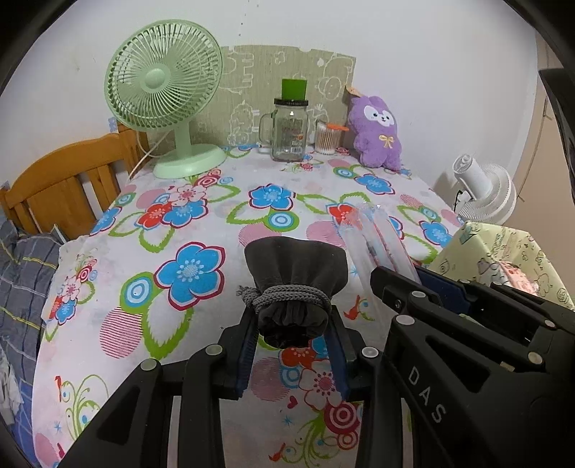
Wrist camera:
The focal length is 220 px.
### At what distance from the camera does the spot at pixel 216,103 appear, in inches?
17.6 inches.

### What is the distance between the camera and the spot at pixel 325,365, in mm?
164 millimeters.

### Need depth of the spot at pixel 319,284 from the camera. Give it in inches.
4.0 inches.

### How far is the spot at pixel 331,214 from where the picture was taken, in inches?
12.5 inches.

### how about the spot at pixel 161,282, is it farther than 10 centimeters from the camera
Yep.

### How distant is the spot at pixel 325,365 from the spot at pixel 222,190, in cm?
30.9 centimeters.

